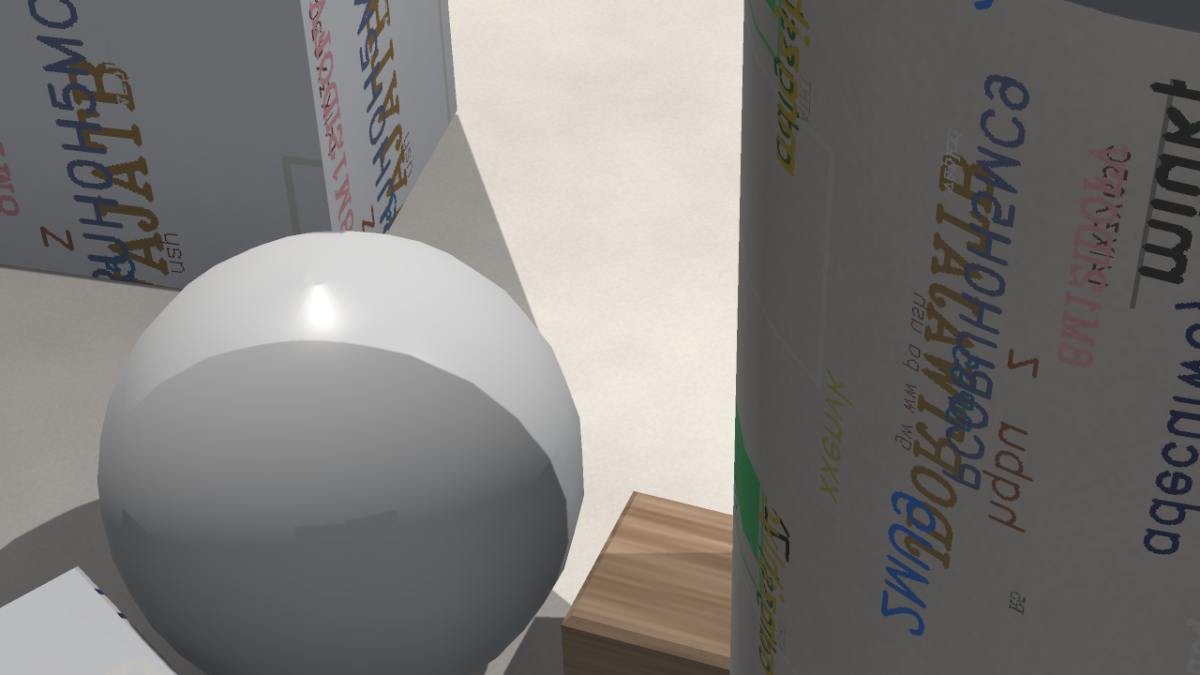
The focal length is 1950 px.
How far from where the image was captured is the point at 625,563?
26.4 centimetres

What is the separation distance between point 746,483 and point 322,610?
0.077 m

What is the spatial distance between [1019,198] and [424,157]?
0.265 metres

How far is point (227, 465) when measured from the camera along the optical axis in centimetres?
24.0

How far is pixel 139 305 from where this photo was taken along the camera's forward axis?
0.358 m

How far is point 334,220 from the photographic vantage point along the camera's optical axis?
34.3cm

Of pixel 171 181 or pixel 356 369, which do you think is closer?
pixel 356 369

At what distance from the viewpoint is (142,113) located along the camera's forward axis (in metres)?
0.337

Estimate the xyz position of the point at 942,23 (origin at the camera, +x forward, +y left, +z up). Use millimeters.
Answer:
(130, -23, 21)

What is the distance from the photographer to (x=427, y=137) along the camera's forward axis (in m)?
0.389

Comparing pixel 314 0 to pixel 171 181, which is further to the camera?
pixel 171 181

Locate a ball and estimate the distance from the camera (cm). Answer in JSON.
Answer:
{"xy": [340, 463], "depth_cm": 23.8}

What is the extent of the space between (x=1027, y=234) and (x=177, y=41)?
0.722 feet

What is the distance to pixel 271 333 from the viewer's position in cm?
24.4

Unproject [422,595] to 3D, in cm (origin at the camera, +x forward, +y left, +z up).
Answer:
(24.4, 2.2, -3.2)

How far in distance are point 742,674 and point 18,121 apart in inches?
7.84

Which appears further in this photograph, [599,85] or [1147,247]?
[599,85]

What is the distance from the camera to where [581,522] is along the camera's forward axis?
310 mm
